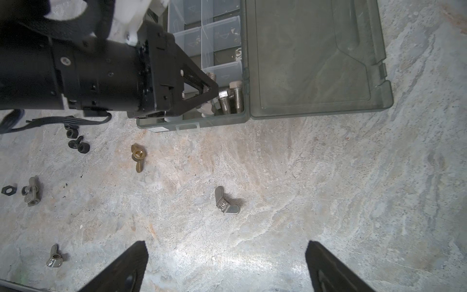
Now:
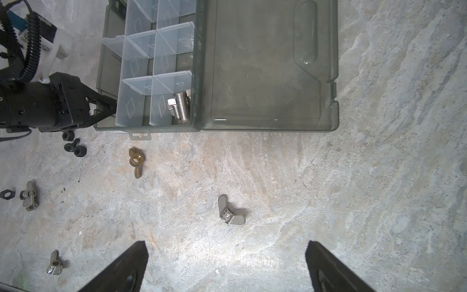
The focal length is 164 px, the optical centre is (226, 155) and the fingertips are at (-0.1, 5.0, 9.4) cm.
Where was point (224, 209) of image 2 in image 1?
[220, 200]
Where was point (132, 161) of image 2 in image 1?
[135, 156]
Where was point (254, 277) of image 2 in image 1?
[248, 263]
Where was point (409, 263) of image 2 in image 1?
[387, 244]
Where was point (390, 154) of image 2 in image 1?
[369, 147]
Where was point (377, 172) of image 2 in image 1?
[358, 164]
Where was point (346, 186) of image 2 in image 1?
[331, 176]
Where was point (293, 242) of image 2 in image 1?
[284, 229]
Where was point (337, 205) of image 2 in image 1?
[323, 194]
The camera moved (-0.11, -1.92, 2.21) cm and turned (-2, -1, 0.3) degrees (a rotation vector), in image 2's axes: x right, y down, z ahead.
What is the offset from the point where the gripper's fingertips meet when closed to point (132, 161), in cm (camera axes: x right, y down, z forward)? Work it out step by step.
In image 1: (135, 156)
Lens distortion: small
With the camera's turn undone = (135, 156) rotated by (2, 1, -0.3) degrees = (139, 151)
Shift in y = 151 - 161 = -10 px
Pixels from centre = 151 - 155 = -4 px
Depth = (focal length · move down - pixels from centre · move ahead) / shift = (164 · (-1.92) - (-4) · 2.21) / (-10) = (-314.88 - (-8.84)) / (-10) = -306.04 / (-10) = 30.6 cm
Right of the camera ≈ -17.4 cm
Down from the camera ≈ 0.9 cm
From the fingertips = (right, down, depth) - fingertips = (-17.4, 0.9, 30.6) - (-0.1, 5.0, 9.4) = (-17.3, -4.1, 21.2) cm
Is that point where the fingertips would close? no
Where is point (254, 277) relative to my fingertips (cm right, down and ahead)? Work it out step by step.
In image 1: (248, 263)
Lens distortion: small
With the camera's turn undone = (248, 263) rotated by (2, 1, -0.3) degrees = (251, 255)
Shift in y = 255 - 277 = -22 px
Pixels from centre = 255 - 155 = 100 px
Depth = (focal length · move down - pixels from centre · move ahead) / shift = (164 · (-1.92) - 100 · 2.21) / (-22) = (-314.88 - 221) / (-22) = -535.88 / (-22) = 24.4 cm
Right of the camera ≈ 4.3 cm
Down from the camera ≈ 16.9 cm
From the fingertips = (right, down, depth) - fingertips = (4.3, 16.9, 24.4) - (-0.1, 5.0, 9.4) = (4.4, 11.9, 15.0) cm
Is that point where the fingertips would close? no
